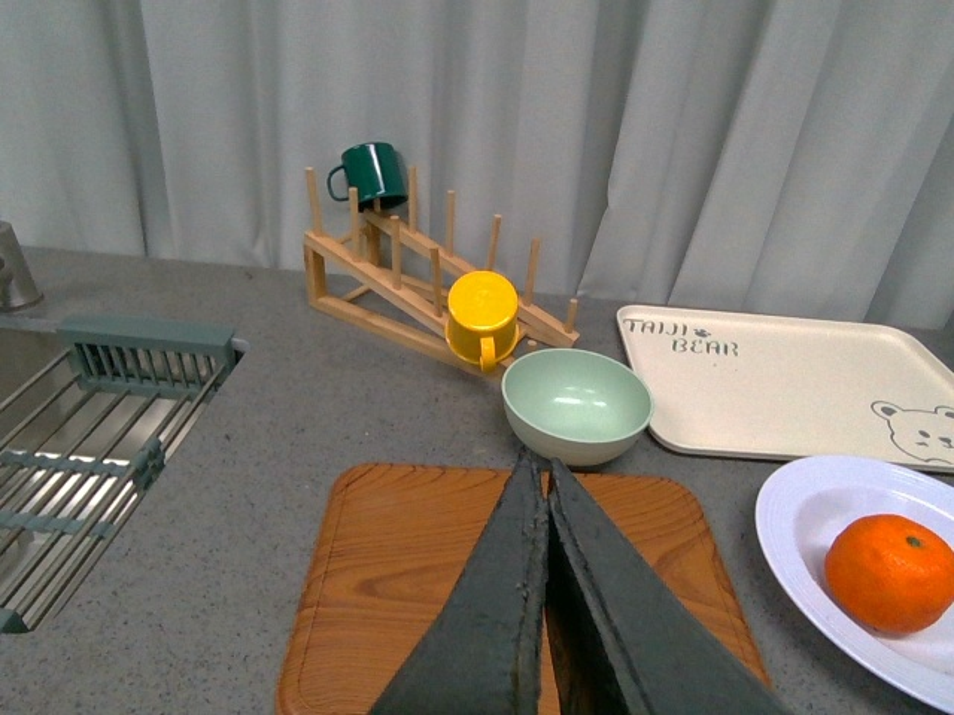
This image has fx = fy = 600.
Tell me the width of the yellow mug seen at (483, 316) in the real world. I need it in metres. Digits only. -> 0.067
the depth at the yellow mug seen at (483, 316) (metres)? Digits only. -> 0.560
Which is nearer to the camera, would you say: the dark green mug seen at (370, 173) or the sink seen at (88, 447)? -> sink
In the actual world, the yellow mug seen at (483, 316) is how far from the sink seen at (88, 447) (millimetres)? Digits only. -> 433
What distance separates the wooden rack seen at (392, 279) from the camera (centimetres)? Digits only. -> 66.8
